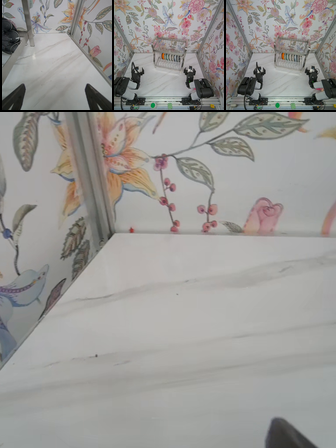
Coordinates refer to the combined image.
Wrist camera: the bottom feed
<question>Looking at this photo, is pixel (37,344) or pixel (89,154) farther from where the picture was taken? Tell me briefly.</question>
<answer>Pixel (89,154) is more distant.</answer>
<question>Between pixel (2,169) and pixel (89,154), what's the distance? Tell me briefly.</question>
<answer>Roughly 17.3 centimetres.</answer>
<question>Would you say pixel (53,285) lies more than 20 centimetres from where the camera is?</question>
<answer>yes</answer>
<question>Can you tell how far pixel (2,169) is from the camera? Tell me briefly.</question>
<answer>About 33.7 centimetres.</answer>
<question>distance from camera to pixel (258,268)? Tell me briefly.</question>
<answer>Close to 39.5 centimetres.</answer>
<question>How far does pixel (201,177) lie from the point of view of this shot? Tell me briefly.</question>
<answer>That's 48.7 centimetres.</answer>
